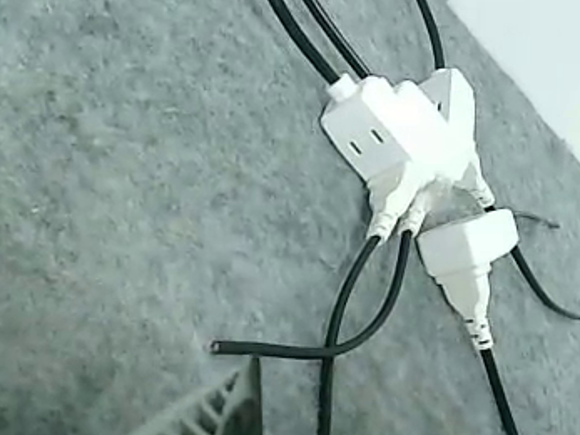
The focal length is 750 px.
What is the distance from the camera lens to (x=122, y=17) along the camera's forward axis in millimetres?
252

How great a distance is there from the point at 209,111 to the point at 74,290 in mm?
90

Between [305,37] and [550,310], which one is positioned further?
[550,310]

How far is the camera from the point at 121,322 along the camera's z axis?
209 millimetres

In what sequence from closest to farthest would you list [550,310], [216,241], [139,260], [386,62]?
[139,260] → [216,241] → [386,62] → [550,310]

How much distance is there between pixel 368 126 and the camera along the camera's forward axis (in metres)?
0.301

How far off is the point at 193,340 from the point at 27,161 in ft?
0.222

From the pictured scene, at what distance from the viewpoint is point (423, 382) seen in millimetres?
303

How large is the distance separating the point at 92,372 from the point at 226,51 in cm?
13.7

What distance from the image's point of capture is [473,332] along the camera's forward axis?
13.12 inches

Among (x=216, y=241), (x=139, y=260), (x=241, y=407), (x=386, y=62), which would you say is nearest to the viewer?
(x=241, y=407)

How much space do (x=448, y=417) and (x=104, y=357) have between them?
0.164 meters

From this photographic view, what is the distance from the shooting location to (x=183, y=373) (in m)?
0.217

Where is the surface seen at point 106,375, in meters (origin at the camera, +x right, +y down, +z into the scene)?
(-0.048, 0.041, 0.199)

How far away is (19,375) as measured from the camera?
0.183m

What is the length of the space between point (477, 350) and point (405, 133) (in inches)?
4.37

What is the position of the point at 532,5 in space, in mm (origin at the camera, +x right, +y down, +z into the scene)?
(152, -132, 471)

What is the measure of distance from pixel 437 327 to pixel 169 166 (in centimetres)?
14.7

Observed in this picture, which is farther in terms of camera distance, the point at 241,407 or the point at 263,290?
the point at 263,290

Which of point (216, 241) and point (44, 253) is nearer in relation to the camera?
point (44, 253)

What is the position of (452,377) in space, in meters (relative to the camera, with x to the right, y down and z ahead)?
(0.070, 0.069, 0.321)

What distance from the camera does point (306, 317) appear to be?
0.264 metres

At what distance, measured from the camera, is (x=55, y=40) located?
228 mm
